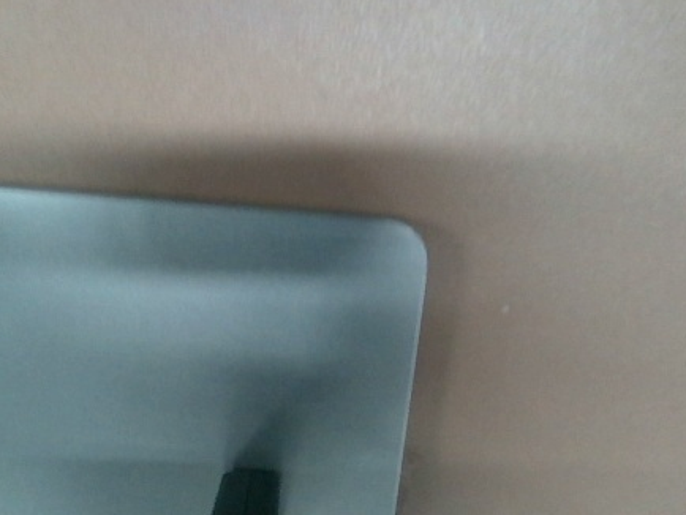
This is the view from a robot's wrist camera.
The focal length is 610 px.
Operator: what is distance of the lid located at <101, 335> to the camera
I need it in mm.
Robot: 150 millimeters.
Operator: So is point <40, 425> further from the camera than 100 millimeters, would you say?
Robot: Yes.
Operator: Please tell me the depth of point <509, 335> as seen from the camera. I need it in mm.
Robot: 156 millimeters.
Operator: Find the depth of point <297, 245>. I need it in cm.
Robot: 14.3 centimeters.
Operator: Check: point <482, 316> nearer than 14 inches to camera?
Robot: Yes.
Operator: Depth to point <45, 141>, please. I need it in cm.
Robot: 14.9 centimeters.
